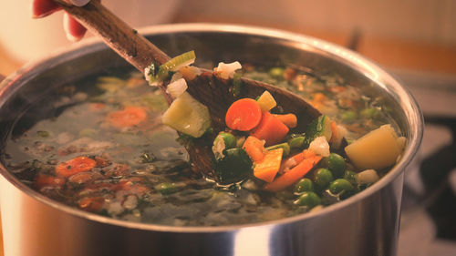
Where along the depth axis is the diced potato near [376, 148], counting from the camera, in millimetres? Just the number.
361
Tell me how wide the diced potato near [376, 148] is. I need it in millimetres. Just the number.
15
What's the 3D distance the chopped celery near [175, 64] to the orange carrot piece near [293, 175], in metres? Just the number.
0.070
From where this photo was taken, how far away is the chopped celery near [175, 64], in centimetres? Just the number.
37.1
